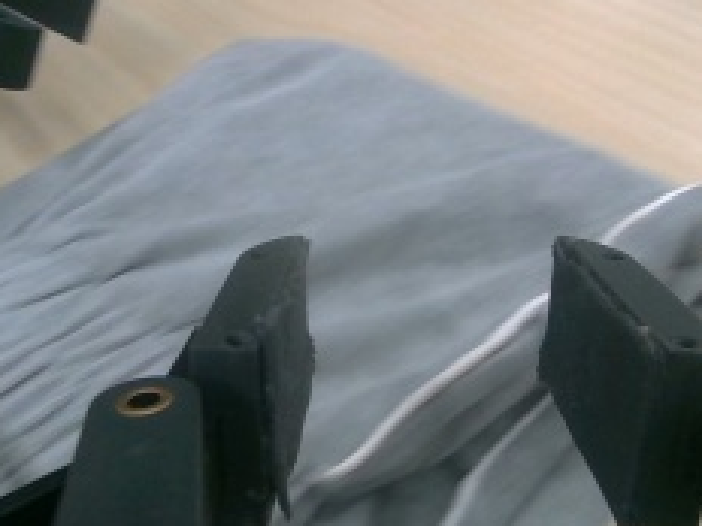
1. Give the range difference of pixel (310, 22) relative to the garment at (334, 198). (Unit: inches) Roughly is fine.
3 inches
2. Check whether the distance from the camera to pixel (113, 379) is below 5 inches.
no
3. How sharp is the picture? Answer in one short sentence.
The picture is rather soft and slightly blurry.
4. Next: depth of pixel (534, 61) minus depth of pixel (506, 488). (Unit: inches) Roughly is fine.
4 inches
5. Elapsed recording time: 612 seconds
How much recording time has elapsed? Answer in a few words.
612 seconds
6. Report the depth value at pixel (633, 149). (Unit: inches) Roughly is fine.
9 inches
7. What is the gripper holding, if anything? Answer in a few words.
Nothing is gripped between the jaws.
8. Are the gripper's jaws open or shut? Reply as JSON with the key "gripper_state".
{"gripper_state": "open"}
